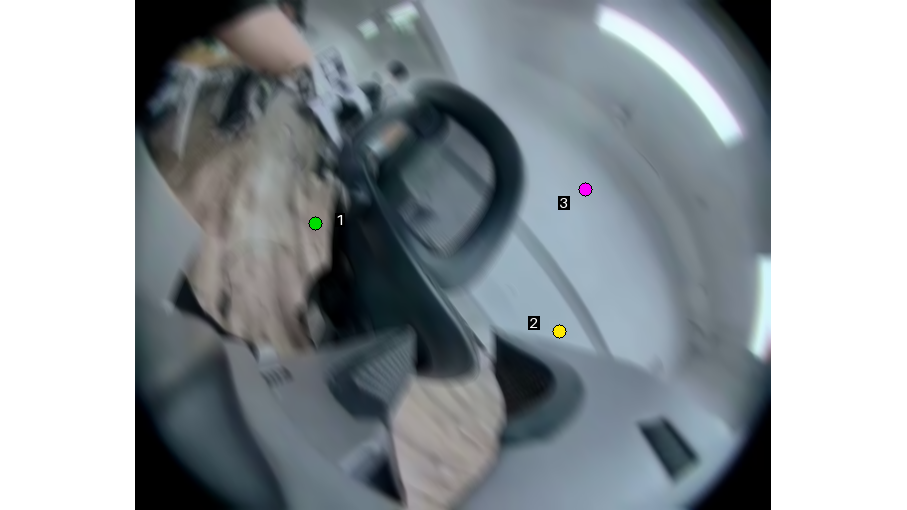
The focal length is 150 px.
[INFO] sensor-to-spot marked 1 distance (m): 1.09
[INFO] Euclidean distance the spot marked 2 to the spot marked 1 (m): 2.90
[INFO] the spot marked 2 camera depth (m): 1.49
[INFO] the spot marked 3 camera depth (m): 1.29
